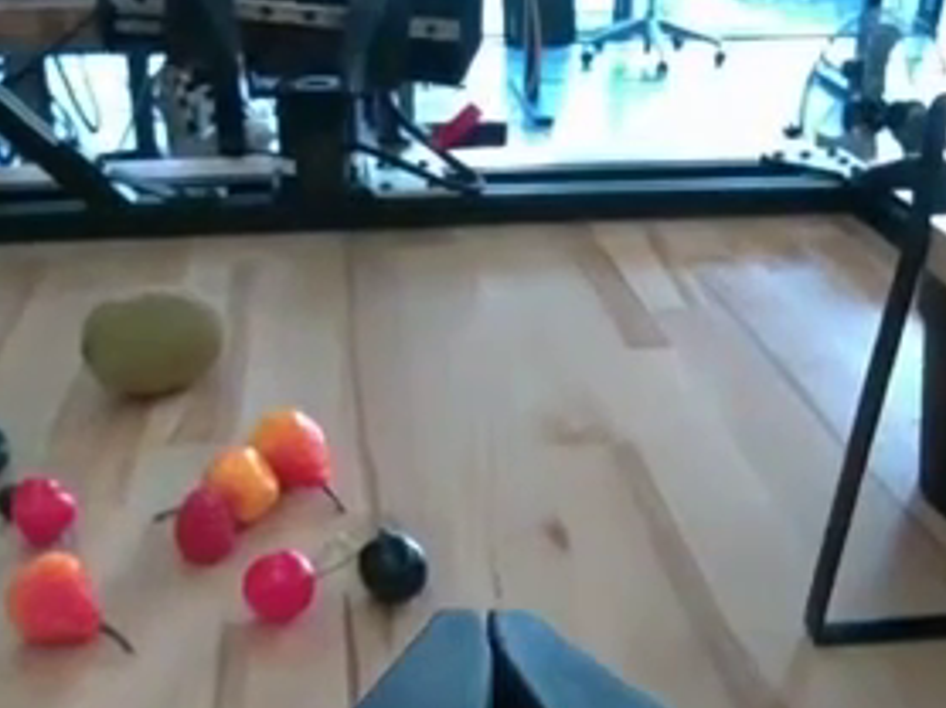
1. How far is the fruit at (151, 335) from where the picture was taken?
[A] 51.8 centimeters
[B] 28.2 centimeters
A
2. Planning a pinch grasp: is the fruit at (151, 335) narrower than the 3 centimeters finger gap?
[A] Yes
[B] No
B
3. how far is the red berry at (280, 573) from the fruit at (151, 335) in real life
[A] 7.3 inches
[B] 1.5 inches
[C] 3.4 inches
A
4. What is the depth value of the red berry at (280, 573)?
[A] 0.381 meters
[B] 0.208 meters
A
